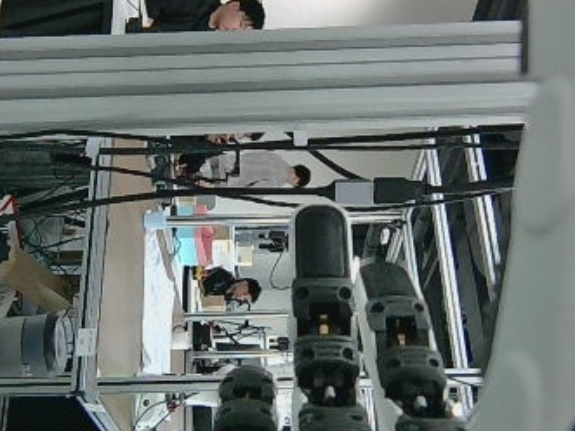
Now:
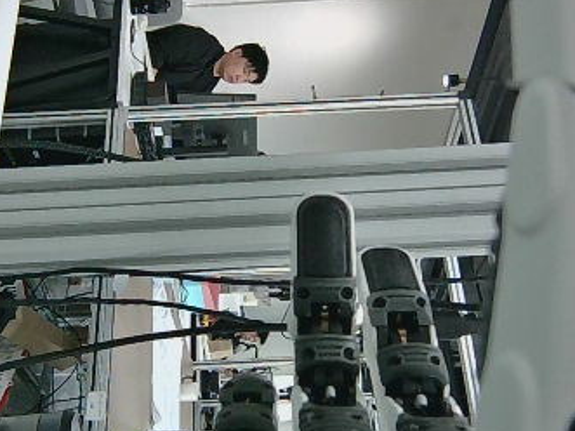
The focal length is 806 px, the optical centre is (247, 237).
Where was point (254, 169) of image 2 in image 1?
[220, 41]
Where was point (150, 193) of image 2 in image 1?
[122, 61]
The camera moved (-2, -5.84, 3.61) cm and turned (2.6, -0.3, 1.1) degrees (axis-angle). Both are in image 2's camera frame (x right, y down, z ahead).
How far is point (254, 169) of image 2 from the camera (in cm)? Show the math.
In image 1: (220, 41)
Lens distortion: small
Corrected for the turn = (220, 41) rotated by (-2.6, 0.3, -1.1) degrees = (221, 80)
Shift in y = 80 - 169 = -89 px
Pixels from centre = 80 - 237 = -157 px
Depth = (focal length * move down - pixels from centre * move ahead) / shift = (806 * (-5.84) - (-157) * 3.61) / (-89) = (-4707.04 - (-566.77)) / (-89) = -4140.27 / (-89) = 46.5 cm
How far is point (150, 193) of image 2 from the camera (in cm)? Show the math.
In image 1: (122, 61)
Lens distortion: small
Corrected for the turn = (122, 61) rotated by (-2.6, 0.3, -1.1) degrees = (124, 101)
Shift in y = 101 - 193 = -92 px
Pixels from centre = 101 - 237 = -136 px
Depth = (focal length * move down - pixels from centre * move ahead) / shift = (806 * (-5.84) - (-136) * 3.61) / (-92) = (-4707.04 - (-490.96)) / (-92) = -4216.08 / (-92) = 45.8 cm
